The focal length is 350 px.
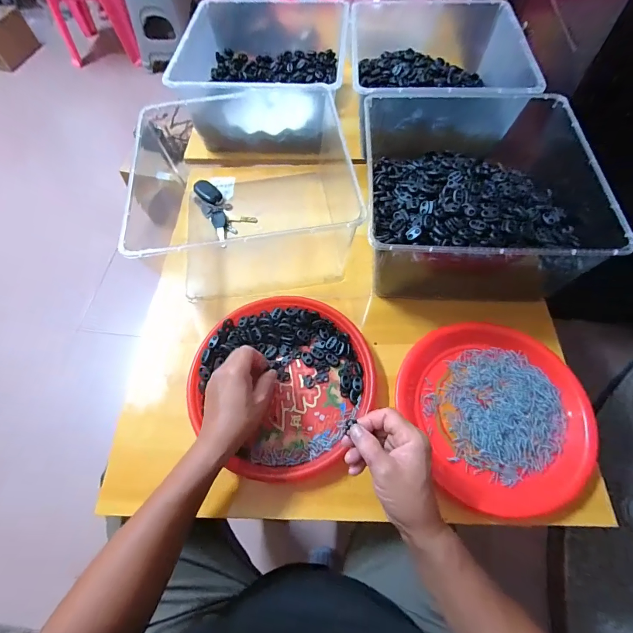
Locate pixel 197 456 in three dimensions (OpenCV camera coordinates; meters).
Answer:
(-0.119, 0.140, 0.349)

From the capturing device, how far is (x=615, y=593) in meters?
0.68

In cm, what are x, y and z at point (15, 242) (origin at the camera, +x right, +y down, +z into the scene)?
(-141.0, -34.4, 163.2)

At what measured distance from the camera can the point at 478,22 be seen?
730 mm

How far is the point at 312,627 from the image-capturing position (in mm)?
413

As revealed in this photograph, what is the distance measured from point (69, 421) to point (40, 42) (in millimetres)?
2100

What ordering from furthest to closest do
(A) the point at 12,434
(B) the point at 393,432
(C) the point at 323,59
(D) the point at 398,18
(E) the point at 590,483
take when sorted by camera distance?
(A) the point at 12,434 → (D) the point at 398,18 → (C) the point at 323,59 → (E) the point at 590,483 → (B) the point at 393,432

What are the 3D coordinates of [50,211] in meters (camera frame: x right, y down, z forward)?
(-1.319, -0.522, 1.732)

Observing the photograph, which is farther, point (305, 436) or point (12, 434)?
point (12, 434)

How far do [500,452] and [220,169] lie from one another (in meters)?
0.66

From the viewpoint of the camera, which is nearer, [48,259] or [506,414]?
[506,414]

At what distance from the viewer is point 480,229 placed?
423 mm

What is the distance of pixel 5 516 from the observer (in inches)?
55.91

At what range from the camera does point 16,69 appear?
191.9 cm

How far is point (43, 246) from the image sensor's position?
1.71m

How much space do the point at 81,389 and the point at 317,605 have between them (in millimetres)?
1824

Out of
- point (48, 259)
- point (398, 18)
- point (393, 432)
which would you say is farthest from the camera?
point (48, 259)

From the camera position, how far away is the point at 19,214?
1.64 metres

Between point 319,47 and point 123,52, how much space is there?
174.1 cm

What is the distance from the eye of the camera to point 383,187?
513 millimetres

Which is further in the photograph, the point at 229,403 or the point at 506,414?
the point at 506,414

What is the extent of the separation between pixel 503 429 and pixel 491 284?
7.37 inches

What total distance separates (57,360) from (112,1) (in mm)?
1808
